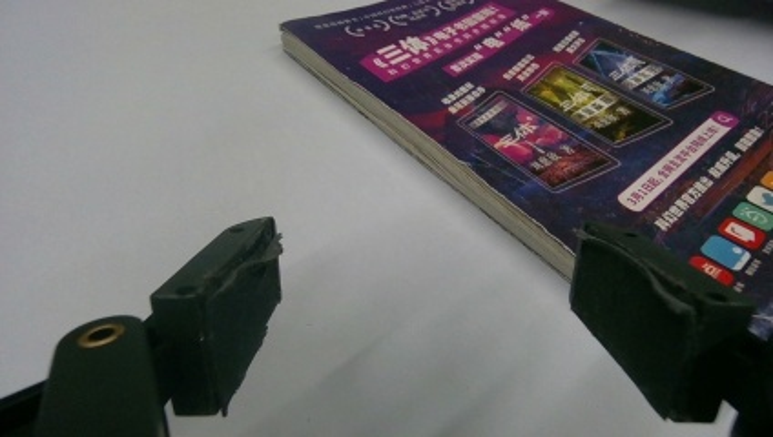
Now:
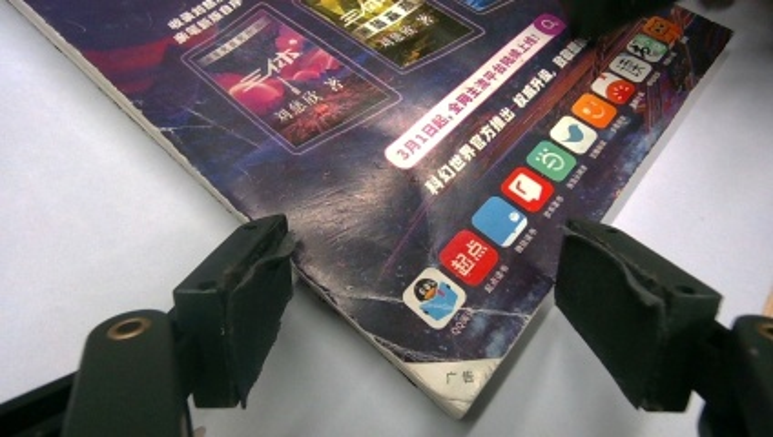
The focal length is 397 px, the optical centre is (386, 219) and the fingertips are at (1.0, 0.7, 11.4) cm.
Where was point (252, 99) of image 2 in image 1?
[511, 152]
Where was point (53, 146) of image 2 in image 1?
[373, 175]
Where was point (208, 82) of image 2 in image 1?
[479, 139]
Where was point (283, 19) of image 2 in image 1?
[517, 102]
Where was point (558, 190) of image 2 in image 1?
[769, 236]
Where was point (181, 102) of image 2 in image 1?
[466, 149]
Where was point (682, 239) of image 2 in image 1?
out of view
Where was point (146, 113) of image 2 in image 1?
[452, 153]
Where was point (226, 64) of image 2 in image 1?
[487, 129]
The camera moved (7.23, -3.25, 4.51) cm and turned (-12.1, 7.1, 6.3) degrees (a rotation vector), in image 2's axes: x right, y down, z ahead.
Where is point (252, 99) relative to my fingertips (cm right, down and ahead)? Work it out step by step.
In image 1: (511, 152)
Lens distortion: small
Corrected for the turn = (511, 152) rotated by (12.1, -7.1, -6.3) degrees = (452, 53)
Shift in x = 452 - 252 = 200 px
Pixels from centre = 452 - 386 = 66 px
Depth = (focal length * move right - pixels from centre * move ahead) / shift = (397 * 7.23 - 66 * 4.51) / 200 = (2870.31 - 297.66) / 200 = 2572.65 / 200 = 12.9 cm
Right of the camera = (x - centre x) * depth / focal length = (252 - 386) * 12.9 / 397 = -4.4 cm
Down from the camera = (y - centre y) * depth / focal length = (99 - 219) * 12.9 / 397 = -3.9 cm
From the fingertips = (right, down, depth) - fingertips = (-4.4, -3.9, 12.9) - (1.0, 0.7, 11.4) = (-5.4, -4.6, 1.5) cm
Between the fingers? no
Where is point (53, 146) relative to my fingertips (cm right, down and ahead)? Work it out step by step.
In image 1: (373, 175)
Lens distortion: small
Corrected for the turn = (373, 175) rotated by (12.1, -7.1, -6.3) degrees = (312, 90)
Shift in x = 312 - 53 = 259 px
Pixels from centre = 312 - 386 = -74 px
Depth = (focal length * move right - pixels from centre * move ahead) / shift = (397 * 7.23 - (-74) * 4.51) / 259 = (2870.31 - (-333.74)) / 259 = 3204.05 / 259 = 12.4 cm
Right of the camera = (x - centre x) * depth / focal length = (53 - 386) * 12.4 / 397 = -10.4 cm
Down from the camera = (y - centre y) * depth / focal length = (146 - 219) * 12.4 / 397 = -2.3 cm
From the fingertips = (right, down, depth) - fingertips = (-10.4, -2.3, 12.4) - (1.0, 0.7, 11.4) = (-11.4, -3.0, 1.0) cm
Between the fingers? no
